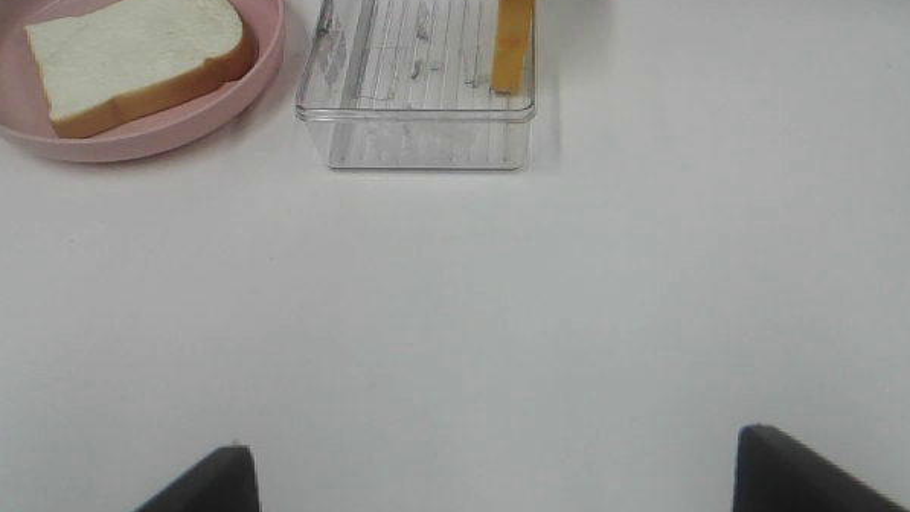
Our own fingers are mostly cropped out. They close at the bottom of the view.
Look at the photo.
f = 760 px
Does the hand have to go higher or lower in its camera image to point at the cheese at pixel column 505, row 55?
up
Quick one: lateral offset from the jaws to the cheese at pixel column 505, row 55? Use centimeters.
right: 1.9
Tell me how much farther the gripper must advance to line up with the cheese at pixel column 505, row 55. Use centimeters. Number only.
37.5
